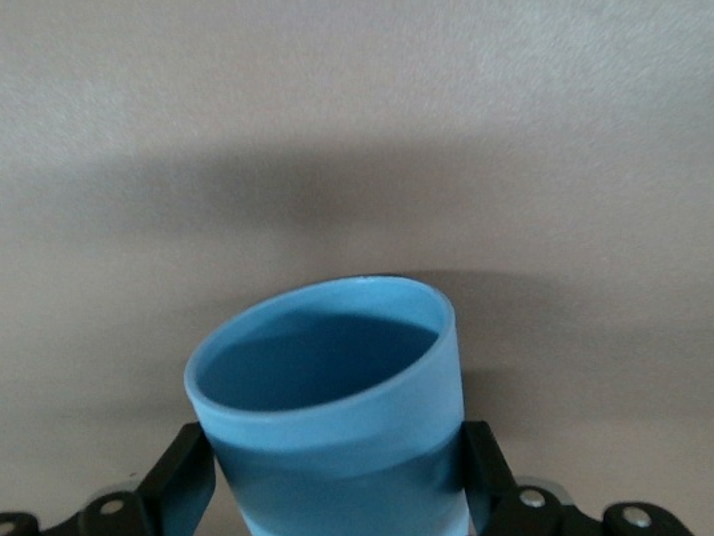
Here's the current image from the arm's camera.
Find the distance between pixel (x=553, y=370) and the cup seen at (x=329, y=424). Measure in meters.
Approximately 0.094m
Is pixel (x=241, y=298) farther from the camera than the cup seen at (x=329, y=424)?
Yep
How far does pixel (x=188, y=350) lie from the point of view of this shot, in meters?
Approximately 0.196m
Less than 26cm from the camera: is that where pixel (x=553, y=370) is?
Yep
